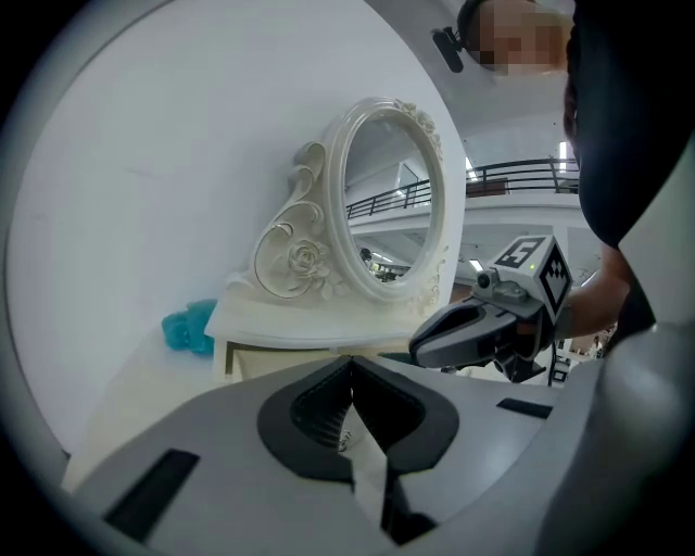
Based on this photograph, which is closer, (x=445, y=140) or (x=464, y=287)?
(x=445, y=140)

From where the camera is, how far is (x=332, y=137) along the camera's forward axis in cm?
29.3

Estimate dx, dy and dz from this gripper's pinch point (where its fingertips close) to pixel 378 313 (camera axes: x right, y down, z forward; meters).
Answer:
(0.075, 0.052, 0.341)

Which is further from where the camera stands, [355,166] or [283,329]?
[355,166]

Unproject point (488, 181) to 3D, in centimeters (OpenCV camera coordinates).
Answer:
(256.3, -173.8, 224.0)

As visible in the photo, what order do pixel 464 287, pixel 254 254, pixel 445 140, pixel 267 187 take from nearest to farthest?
pixel 254 254 → pixel 267 187 → pixel 445 140 → pixel 464 287

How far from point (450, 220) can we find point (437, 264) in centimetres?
23.1

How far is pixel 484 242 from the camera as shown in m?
2.874

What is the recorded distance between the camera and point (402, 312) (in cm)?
51.8

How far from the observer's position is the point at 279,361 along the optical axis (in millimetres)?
190

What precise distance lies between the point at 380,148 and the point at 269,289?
0.498 meters

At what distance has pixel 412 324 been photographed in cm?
54.8

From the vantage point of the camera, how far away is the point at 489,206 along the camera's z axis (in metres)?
2.046

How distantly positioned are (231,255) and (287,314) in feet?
0.492

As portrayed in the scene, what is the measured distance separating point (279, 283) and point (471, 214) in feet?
10.627

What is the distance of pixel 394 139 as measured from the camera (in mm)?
447

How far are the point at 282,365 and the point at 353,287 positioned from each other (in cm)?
23.1

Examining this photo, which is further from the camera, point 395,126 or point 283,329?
point 395,126

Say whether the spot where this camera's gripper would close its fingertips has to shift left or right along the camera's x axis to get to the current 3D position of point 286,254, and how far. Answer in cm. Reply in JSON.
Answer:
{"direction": "left", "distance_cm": 11.8}

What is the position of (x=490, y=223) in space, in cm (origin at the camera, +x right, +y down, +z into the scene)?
(226.2, -84.7, 208.8)

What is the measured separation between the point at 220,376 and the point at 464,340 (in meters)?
0.274

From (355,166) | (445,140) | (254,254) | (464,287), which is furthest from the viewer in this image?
(464,287)

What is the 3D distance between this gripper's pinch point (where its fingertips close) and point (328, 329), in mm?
143

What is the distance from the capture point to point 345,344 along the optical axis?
0.225m

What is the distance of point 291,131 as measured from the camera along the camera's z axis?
28.5 centimetres

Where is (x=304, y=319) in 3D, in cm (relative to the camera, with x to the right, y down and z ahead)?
(-7.2, 7.2, 25.8)

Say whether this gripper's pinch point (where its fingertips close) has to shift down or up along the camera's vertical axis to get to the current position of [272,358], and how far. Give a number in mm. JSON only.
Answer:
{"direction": "down", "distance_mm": 53}
